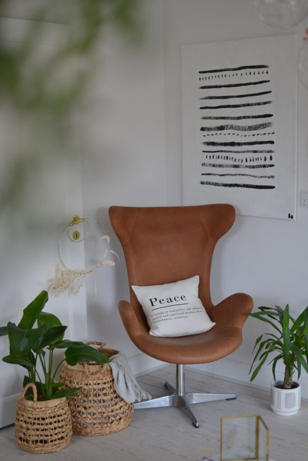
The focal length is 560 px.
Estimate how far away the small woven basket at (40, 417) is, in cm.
255.3
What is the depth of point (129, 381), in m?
2.756
